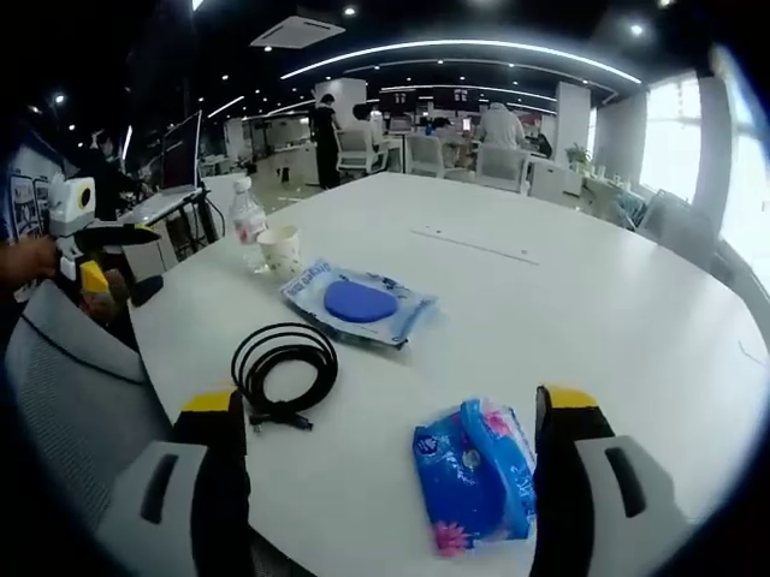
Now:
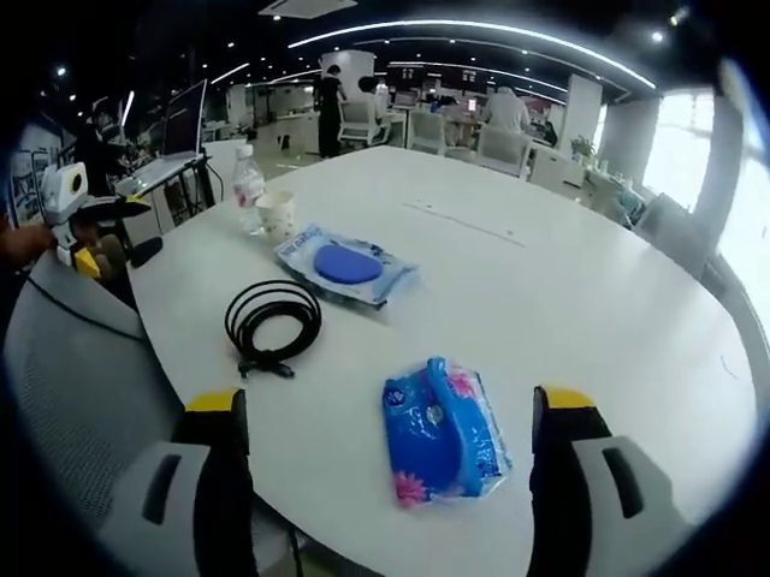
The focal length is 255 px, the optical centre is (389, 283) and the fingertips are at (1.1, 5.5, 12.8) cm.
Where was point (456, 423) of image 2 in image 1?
[497, 466]
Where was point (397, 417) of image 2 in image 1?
[431, 466]
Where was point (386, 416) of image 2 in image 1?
[419, 465]
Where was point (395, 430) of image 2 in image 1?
[430, 480]
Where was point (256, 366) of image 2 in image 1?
[270, 418]
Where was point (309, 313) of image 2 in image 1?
[323, 357]
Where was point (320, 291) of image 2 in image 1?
[333, 332]
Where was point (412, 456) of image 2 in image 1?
[450, 504]
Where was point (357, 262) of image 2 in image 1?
[371, 298]
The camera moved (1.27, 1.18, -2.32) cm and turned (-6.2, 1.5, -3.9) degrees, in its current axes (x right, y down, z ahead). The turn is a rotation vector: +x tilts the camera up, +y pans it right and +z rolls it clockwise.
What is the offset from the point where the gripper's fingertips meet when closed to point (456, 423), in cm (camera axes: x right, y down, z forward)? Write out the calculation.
In image 1: (497, 466)
Lens distortion: too large to triangulate
Estimated depth ≈ 18.0 cm
Right of the camera ≈ 5.5 cm
Down from the camera ≈ 11.5 cm
Offset = (right, down, depth) − fingertips = (5.5, 11.5, 18.0) − (1.1, 5.5, 12.8) = (4.4, 6.0, 5.2) cm
Would the fingertips close on that exact spot? no
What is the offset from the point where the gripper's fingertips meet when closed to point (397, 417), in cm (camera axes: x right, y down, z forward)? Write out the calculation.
In image 1: (431, 466)
Lens distortion: too large to triangulate
Estimated depth ≈ 20.3 cm
Right of the camera ≈ 0.8 cm
Down from the camera ≈ 11.9 cm
Offset = (right, down, depth) − fingertips = (0.8, 11.9, 20.3) − (1.1, 5.5, 12.8) = (-0.3, 6.4, 7.5) cm
Would the fingertips close on that exact spot? no
